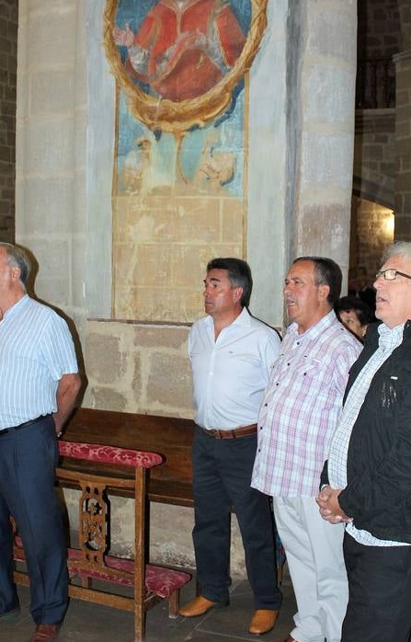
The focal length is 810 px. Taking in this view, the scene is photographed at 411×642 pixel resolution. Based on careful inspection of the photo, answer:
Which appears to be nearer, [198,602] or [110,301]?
[198,602]

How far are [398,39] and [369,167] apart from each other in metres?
2.79

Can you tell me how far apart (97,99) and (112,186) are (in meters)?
0.51

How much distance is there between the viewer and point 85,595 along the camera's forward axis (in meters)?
3.75

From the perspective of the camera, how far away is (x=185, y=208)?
4.49 metres

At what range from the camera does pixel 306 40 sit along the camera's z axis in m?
4.32

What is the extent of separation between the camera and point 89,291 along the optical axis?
4829 mm

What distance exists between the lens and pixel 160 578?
12.3 ft

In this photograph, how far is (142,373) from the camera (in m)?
4.69

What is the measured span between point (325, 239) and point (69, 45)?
1951 millimetres

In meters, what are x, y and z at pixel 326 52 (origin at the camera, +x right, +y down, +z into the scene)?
(0.66, -1.45, 4.33)

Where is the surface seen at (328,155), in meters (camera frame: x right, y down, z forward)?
(0.67, -0.90, 4.37)

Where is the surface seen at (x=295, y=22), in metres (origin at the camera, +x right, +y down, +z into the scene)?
(0.48, -1.59, 4.26)

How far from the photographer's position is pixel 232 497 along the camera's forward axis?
12.1ft

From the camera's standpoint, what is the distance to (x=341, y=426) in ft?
8.43

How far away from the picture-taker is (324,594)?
3178 millimetres

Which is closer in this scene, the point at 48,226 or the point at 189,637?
the point at 189,637

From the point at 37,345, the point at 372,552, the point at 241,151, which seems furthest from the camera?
the point at 241,151

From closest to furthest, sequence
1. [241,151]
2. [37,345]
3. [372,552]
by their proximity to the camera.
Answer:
[372,552], [37,345], [241,151]

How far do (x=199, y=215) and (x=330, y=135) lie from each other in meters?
0.83

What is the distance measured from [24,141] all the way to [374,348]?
3233 millimetres

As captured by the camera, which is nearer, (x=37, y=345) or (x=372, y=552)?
(x=372, y=552)

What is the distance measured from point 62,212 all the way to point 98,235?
0.33m
